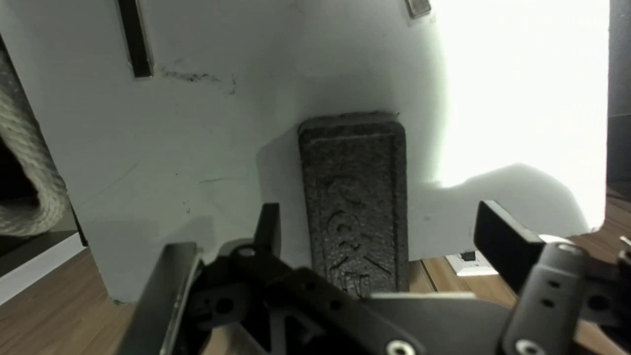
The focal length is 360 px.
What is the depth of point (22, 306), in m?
0.77
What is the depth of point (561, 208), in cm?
19.8
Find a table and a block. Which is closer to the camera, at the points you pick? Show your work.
Table: pixel (222, 128), depth ≈ 20.0 cm
Block: pixel (355, 196), depth ≈ 16.8 cm
Comparison: 16.8 < 20.0
Closer: block
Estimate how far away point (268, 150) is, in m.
0.20
